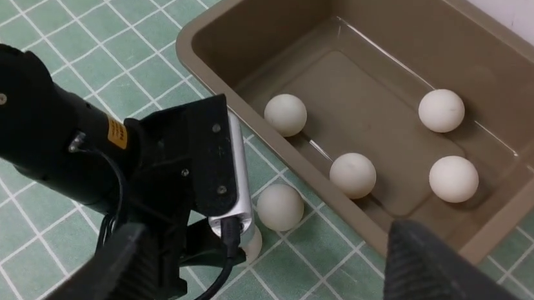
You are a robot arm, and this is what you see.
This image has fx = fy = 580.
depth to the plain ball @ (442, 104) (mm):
534
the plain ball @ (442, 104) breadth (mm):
40
